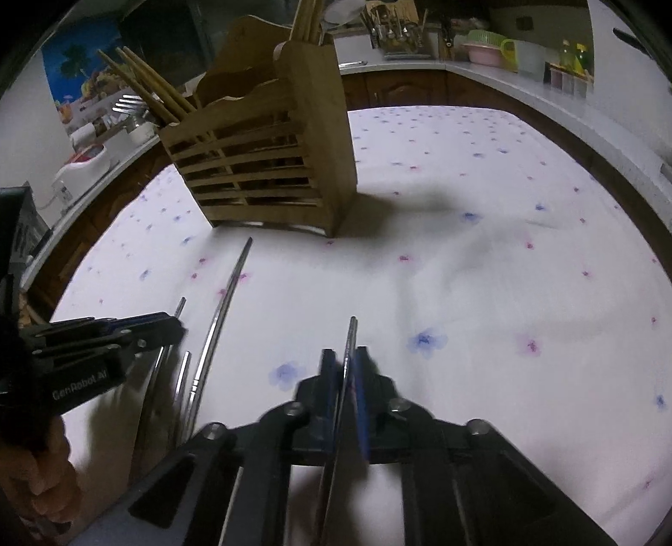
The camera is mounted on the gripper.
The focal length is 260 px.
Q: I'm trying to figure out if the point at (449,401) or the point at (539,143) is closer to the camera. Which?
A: The point at (449,401).
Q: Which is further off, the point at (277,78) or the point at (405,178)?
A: The point at (405,178).
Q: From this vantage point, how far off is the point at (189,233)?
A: Roughly 247 millimeters.
